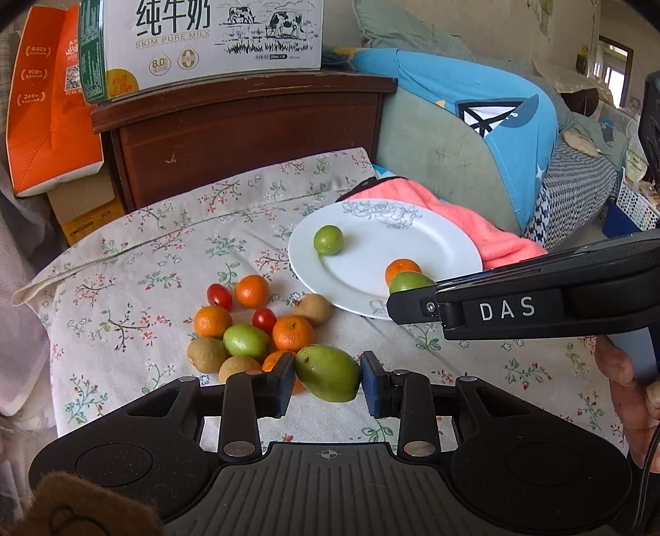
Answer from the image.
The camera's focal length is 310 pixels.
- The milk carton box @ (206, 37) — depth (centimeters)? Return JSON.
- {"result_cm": 29.6}
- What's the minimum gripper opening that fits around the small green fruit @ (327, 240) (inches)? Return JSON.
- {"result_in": 1.2}
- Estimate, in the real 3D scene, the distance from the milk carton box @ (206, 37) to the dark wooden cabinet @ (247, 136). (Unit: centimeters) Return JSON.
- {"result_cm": 17.1}
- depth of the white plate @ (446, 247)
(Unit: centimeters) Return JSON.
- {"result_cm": 32.8}
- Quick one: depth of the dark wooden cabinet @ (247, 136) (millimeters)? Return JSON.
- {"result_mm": 392}
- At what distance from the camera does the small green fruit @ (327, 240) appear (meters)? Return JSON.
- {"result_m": 0.301}
